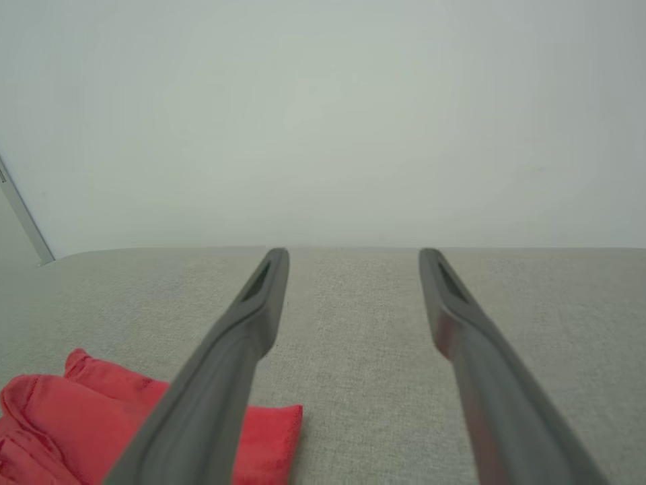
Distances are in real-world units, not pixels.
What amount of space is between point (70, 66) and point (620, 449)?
1.002 m

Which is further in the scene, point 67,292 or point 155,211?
point 155,211

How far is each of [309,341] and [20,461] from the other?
0.205 meters

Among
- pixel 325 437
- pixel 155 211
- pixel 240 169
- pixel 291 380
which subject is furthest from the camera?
pixel 155 211

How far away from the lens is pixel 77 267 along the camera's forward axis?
1.902 feet

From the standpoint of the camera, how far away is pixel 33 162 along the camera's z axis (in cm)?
85.4

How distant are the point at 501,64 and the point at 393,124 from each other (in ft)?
0.604

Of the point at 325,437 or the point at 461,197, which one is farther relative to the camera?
the point at 461,197

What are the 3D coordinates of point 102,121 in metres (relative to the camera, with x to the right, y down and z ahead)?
(-0.475, -0.261, 0.734)

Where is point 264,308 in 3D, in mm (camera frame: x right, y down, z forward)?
(-15, 17, 85)

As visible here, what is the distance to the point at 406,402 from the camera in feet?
0.768

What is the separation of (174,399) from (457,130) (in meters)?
0.567

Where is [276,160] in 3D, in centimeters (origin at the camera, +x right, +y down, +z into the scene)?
(-8.8, -15.9, 64.6)

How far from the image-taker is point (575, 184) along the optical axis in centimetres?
50.3

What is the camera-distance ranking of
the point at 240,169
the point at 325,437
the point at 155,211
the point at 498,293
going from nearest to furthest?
the point at 325,437 < the point at 498,293 < the point at 240,169 < the point at 155,211

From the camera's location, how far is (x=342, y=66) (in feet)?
1.770

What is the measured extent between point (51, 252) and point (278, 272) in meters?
1.192

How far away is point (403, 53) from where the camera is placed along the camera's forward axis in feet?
1.652

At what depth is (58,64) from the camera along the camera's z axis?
705mm

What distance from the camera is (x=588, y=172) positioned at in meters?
0.489

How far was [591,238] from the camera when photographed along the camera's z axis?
52.9 centimetres

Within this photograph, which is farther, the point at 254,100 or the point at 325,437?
the point at 254,100

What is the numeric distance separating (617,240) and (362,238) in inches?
17.72
